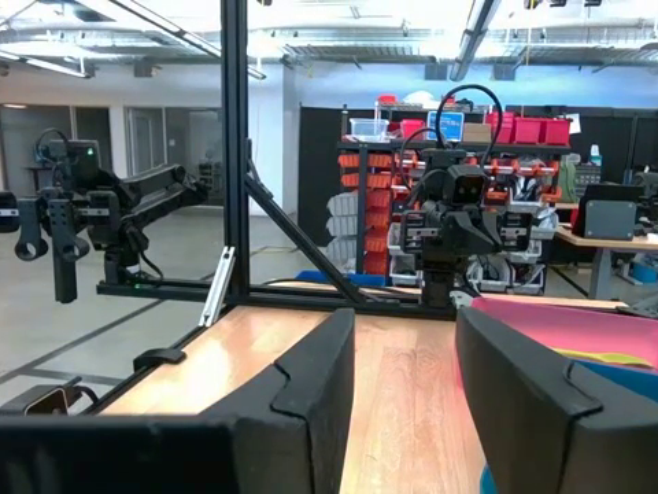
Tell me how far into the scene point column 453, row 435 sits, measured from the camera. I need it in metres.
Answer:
0.434 metres
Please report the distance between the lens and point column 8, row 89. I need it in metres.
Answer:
5.120 metres
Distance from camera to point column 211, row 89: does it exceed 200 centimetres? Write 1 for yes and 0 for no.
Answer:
1
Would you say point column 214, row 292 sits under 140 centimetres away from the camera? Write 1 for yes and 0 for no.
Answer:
1
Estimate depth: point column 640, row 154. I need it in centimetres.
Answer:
408.4 centimetres
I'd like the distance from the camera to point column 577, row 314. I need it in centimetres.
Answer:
62.2 centimetres
